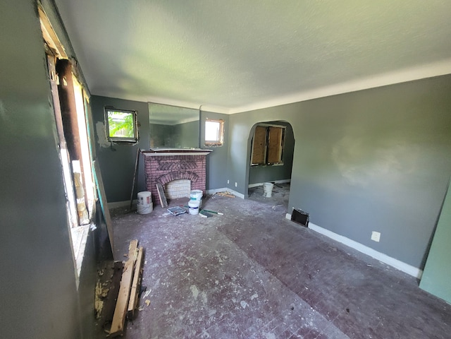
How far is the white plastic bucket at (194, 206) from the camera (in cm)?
342.0
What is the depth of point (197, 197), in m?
3.469
